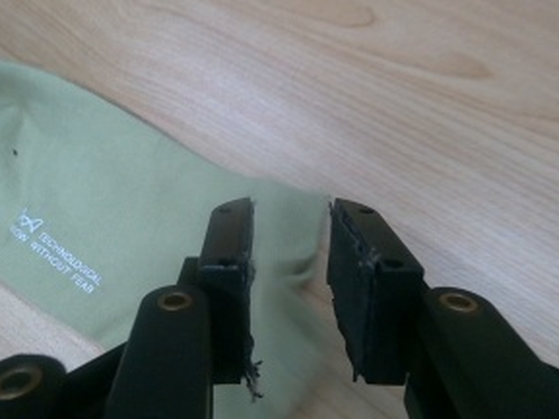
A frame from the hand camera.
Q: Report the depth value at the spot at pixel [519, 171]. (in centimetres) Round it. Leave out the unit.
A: 17
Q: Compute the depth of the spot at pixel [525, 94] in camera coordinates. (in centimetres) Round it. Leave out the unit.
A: 18
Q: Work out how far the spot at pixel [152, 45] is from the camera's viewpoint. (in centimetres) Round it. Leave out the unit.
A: 18
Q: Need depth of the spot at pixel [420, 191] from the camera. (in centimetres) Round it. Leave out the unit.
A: 16
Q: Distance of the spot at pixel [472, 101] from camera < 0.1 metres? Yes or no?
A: no
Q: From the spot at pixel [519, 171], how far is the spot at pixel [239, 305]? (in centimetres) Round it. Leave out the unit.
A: 13
